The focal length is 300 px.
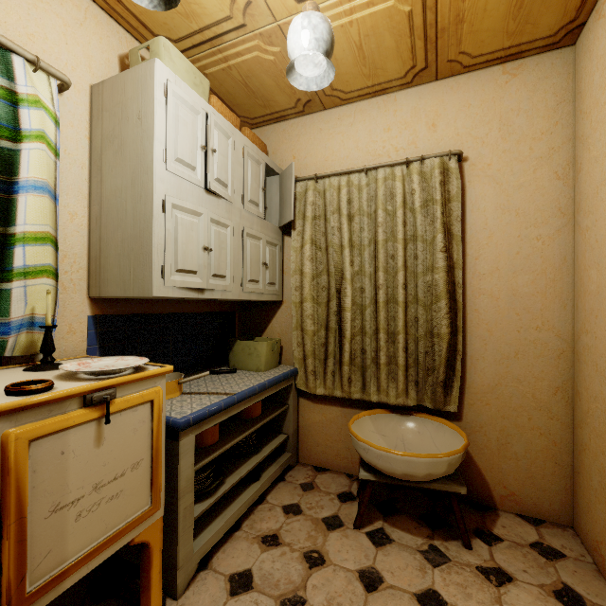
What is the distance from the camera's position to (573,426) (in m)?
1.83

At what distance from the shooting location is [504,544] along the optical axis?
169 cm

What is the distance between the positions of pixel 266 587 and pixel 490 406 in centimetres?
166

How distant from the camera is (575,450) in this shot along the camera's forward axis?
180cm

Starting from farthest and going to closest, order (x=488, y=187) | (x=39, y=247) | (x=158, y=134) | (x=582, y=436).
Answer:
(x=488, y=187)
(x=582, y=436)
(x=158, y=134)
(x=39, y=247)

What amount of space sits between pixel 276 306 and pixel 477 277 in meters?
1.55

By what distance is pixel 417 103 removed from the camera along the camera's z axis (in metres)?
2.21

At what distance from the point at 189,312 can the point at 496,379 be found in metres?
2.17

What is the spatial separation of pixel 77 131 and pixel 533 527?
3.38m

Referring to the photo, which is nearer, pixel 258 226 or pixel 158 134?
pixel 158 134

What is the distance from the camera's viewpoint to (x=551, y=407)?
1.88 m

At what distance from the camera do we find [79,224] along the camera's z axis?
1.55 m

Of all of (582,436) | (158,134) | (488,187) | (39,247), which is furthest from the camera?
(488,187)

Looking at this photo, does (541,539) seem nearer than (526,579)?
No

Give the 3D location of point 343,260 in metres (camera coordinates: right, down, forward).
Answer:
(0.30, -0.31, 2.26)

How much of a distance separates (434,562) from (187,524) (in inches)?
49.8

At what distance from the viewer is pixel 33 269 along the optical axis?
50.6 inches

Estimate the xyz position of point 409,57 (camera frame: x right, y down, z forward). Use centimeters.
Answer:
(69, -158, 195)

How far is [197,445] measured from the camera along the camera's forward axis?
5.55 feet

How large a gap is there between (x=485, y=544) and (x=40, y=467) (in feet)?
6.99

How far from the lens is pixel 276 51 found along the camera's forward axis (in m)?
1.92

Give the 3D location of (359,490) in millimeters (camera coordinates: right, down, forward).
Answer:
(388, 1294, 2086)
